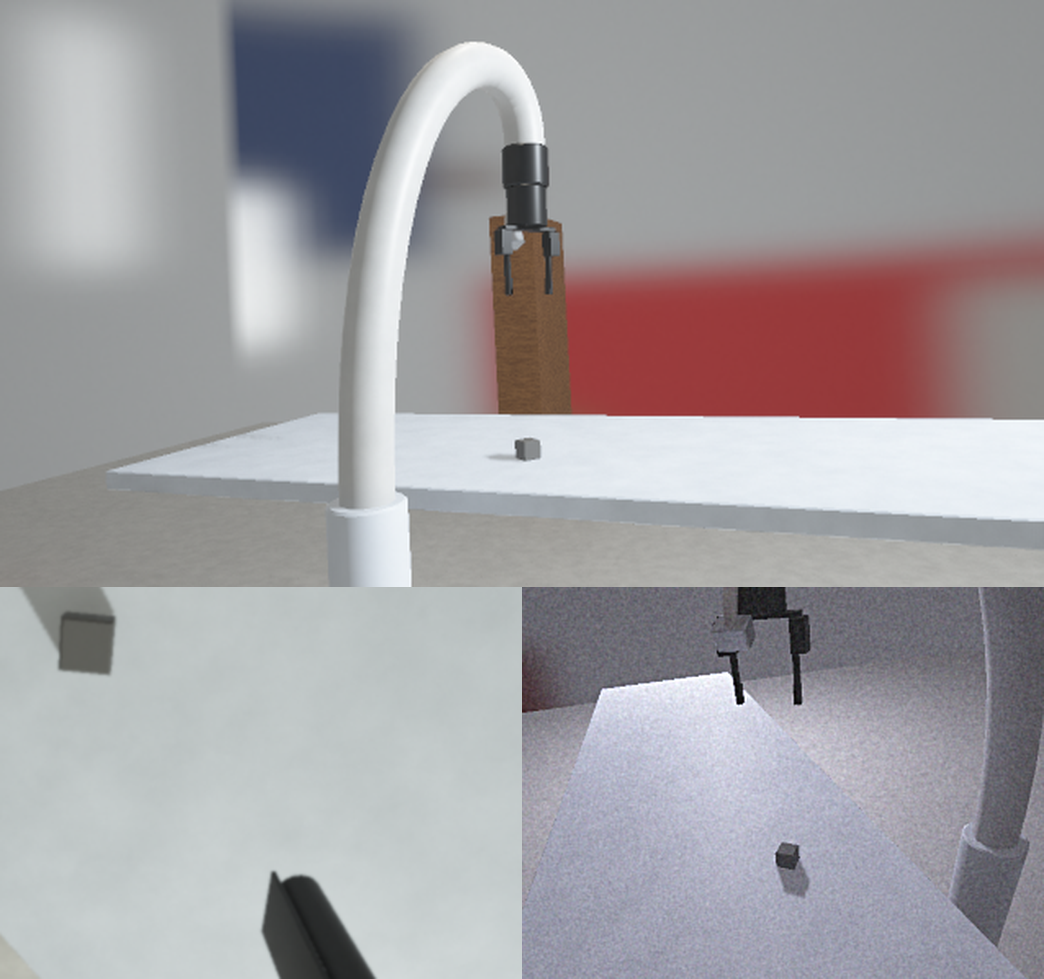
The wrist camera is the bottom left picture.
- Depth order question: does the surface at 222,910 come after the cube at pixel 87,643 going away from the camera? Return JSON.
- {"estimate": true}
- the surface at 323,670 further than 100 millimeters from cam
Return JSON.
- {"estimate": true}
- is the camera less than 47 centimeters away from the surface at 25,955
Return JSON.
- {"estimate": true}
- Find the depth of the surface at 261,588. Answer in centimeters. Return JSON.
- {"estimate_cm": 31.2}
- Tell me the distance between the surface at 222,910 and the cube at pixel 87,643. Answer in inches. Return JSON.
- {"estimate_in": 8.1}
